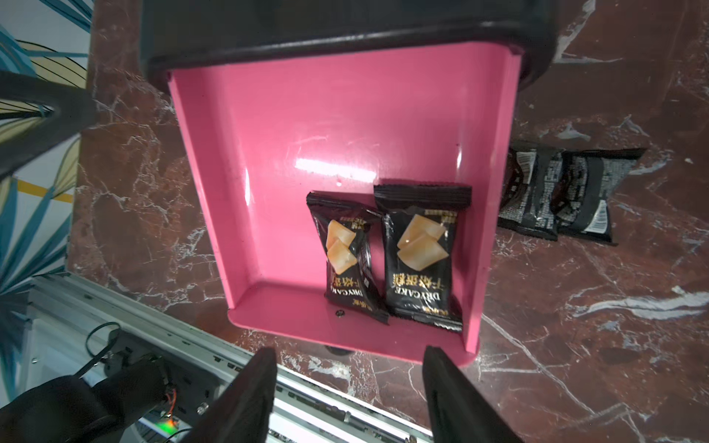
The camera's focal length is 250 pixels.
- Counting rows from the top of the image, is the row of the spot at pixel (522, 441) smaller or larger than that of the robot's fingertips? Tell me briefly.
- The row number is larger for the spot at pixel (522, 441).
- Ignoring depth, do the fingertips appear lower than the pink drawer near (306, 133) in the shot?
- Yes.
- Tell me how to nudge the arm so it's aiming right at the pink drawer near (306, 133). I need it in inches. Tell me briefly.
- Adjust 1.1 in to the left and 2.4 in up.
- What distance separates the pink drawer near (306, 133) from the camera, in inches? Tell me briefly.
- 6.3 in or so.
